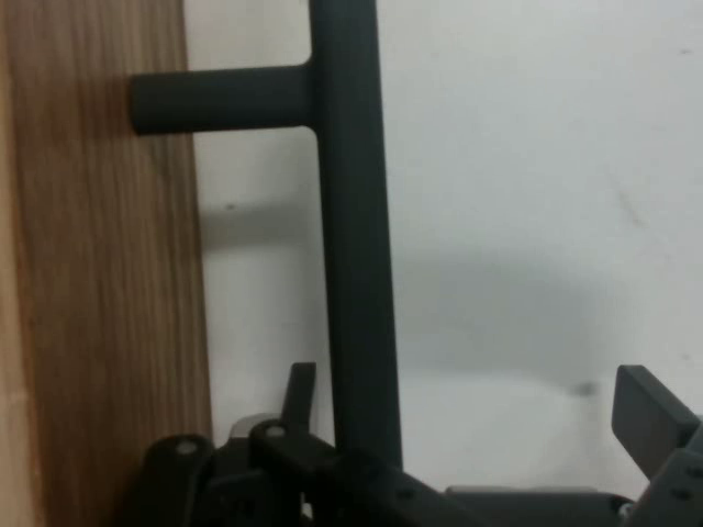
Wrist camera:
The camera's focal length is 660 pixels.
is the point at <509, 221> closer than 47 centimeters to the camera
Yep.
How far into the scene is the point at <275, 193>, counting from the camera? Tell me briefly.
Looks like 21.4 centimeters.
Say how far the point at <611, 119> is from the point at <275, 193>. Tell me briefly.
Around 10.8 centimeters.
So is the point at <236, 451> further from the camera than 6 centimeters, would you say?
Yep.
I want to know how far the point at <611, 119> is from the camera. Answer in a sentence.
The camera is 21.0 centimeters from the point at <611, 119>.
